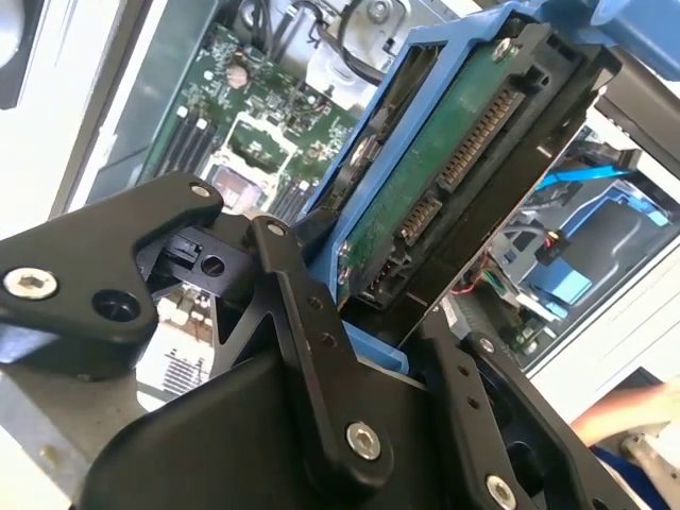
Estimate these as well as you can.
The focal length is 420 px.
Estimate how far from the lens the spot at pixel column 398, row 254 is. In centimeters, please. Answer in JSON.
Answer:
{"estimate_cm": 11}
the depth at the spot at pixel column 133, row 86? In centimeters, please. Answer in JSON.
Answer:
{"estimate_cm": 29}
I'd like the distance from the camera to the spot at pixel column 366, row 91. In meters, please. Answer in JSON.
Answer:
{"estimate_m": 0.35}
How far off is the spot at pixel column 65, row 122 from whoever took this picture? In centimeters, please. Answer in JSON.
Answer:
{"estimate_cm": 45}
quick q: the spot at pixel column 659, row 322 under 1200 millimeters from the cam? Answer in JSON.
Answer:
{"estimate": true}
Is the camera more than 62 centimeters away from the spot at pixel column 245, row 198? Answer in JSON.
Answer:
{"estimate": false}
